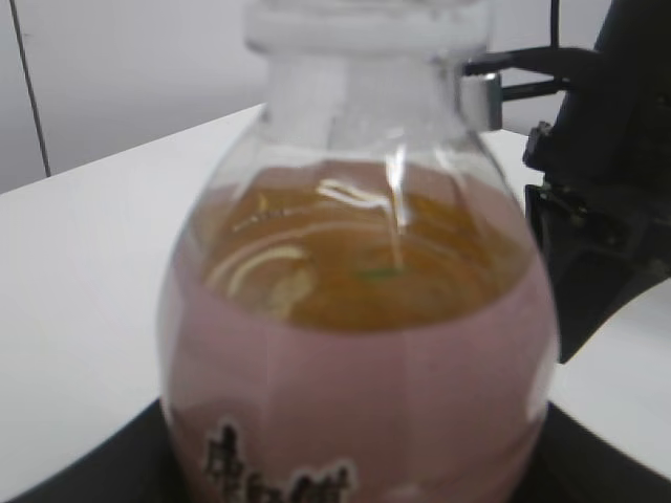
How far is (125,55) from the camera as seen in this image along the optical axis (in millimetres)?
515

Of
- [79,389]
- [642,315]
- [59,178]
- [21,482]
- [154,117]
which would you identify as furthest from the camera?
[154,117]

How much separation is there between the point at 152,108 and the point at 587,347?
0.478 m

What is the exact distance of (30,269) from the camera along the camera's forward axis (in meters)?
0.310

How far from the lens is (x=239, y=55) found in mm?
620

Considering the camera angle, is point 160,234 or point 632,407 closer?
point 632,407

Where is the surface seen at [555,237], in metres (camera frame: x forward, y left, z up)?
(0.187, -0.079, -0.001)

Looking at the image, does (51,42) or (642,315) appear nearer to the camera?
(642,315)

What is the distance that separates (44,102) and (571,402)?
47.9cm

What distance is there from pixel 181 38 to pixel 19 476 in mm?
469

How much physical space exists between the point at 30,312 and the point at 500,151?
44.2 cm

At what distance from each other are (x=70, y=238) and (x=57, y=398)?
0.140 m

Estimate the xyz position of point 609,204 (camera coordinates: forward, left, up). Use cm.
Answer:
(17.3, -9.1, 1.0)

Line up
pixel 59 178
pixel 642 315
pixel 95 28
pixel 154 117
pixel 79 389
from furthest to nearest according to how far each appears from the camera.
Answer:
pixel 154 117 > pixel 95 28 > pixel 59 178 > pixel 642 315 > pixel 79 389

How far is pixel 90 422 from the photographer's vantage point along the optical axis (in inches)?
8.78

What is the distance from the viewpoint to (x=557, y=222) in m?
0.186

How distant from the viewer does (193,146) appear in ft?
1.630

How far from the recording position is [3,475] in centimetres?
19.9

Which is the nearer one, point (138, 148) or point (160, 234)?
point (160, 234)

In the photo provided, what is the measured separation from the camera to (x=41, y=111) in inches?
18.52

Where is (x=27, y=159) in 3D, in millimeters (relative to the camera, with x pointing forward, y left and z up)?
(474, 280, 68)

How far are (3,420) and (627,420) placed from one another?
0.282 metres

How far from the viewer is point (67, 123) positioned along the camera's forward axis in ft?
1.622
